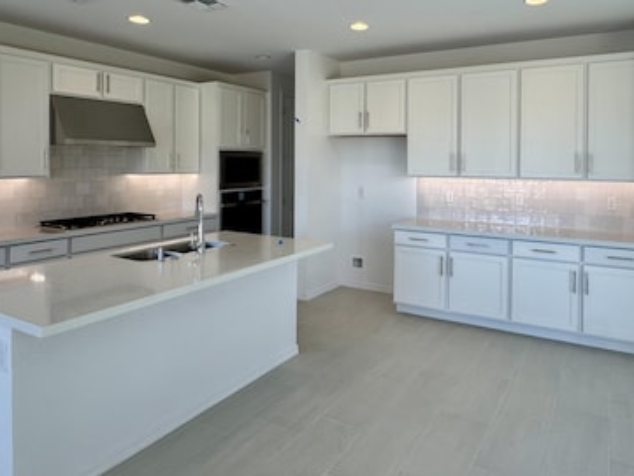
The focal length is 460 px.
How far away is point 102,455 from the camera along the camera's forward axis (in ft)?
8.37

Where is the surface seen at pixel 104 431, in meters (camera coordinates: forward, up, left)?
(2.55, -0.91, 1.01)

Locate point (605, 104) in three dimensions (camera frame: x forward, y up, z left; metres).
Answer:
(3.42, 1.10, -2.40)

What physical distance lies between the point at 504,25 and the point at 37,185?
4425 mm

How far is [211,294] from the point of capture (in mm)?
3020

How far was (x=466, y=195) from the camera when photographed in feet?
14.9

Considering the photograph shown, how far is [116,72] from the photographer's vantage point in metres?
4.51

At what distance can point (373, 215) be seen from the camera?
17.2 feet

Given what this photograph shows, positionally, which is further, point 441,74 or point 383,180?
point 383,180

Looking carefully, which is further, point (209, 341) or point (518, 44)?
point (518, 44)

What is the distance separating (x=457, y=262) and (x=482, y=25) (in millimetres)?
2115

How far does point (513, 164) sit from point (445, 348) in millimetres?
1711

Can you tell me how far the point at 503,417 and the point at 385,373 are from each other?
86 centimetres

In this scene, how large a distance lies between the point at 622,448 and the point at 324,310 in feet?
9.23

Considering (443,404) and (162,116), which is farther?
(162,116)

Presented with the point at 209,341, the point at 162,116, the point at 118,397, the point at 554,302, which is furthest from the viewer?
the point at 162,116

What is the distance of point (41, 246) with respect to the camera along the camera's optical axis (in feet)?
13.1

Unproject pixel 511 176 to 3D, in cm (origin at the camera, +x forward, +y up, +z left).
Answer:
(394, 57, -179)

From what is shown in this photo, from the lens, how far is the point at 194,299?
2910 mm

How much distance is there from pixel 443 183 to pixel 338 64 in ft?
6.10

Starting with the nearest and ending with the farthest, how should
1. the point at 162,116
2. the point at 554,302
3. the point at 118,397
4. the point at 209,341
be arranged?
the point at 118,397 → the point at 209,341 → the point at 554,302 → the point at 162,116

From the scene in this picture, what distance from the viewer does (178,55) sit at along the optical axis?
509 cm

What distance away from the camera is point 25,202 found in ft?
14.5
